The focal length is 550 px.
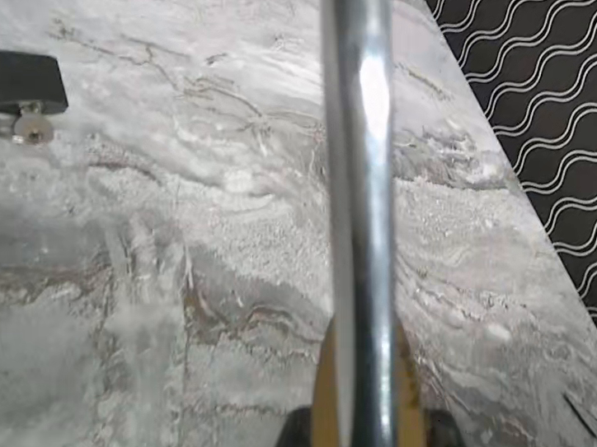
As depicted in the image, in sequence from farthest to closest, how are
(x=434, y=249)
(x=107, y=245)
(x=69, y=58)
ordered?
(x=434, y=249) → (x=69, y=58) → (x=107, y=245)

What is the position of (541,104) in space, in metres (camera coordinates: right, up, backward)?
(0.317, 0.145, -0.671)

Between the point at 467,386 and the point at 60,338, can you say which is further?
the point at 467,386

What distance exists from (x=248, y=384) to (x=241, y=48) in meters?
0.229

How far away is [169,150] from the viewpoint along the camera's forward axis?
34.0 cm

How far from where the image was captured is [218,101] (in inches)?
15.00

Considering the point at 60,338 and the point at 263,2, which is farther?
the point at 263,2

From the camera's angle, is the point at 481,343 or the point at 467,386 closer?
the point at 467,386

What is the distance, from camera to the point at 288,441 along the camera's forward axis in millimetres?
83

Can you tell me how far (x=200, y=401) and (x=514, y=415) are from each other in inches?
10.80

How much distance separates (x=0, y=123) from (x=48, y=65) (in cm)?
3.7

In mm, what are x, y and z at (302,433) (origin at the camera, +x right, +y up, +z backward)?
(1, -26, -83)

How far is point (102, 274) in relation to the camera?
28.6cm

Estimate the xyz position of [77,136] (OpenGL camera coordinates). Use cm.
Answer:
(-11.3, 4.5, -30.6)

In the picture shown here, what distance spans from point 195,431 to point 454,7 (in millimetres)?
658

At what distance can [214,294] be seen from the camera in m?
0.320

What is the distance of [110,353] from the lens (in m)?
0.275

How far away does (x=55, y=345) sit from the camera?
0.262 m

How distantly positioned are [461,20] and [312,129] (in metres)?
0.429

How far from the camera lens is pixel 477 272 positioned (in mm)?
500

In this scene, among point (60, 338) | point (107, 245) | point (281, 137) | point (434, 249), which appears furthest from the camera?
point (434, 249)

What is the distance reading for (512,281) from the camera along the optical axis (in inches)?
21.19

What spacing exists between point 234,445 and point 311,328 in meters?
0.081
